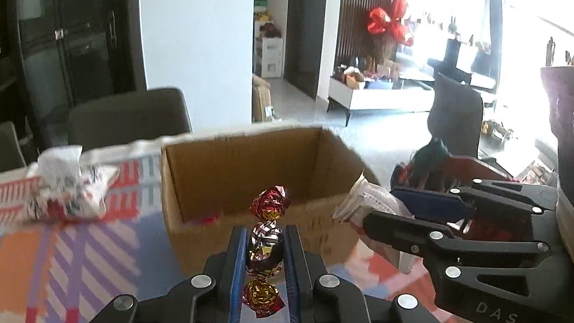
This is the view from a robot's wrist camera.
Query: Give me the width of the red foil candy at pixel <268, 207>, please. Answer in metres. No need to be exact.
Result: 0.02 metres
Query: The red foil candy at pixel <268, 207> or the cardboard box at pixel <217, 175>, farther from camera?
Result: the cardboard box
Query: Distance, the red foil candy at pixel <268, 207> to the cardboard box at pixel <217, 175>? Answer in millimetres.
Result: 244 millimetres
